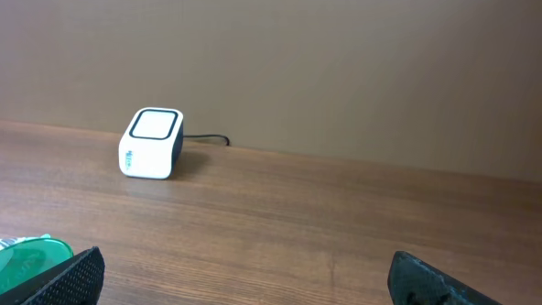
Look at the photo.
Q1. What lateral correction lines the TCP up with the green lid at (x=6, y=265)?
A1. left 0.174 m

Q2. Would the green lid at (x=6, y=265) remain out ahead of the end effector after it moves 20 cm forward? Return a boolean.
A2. false

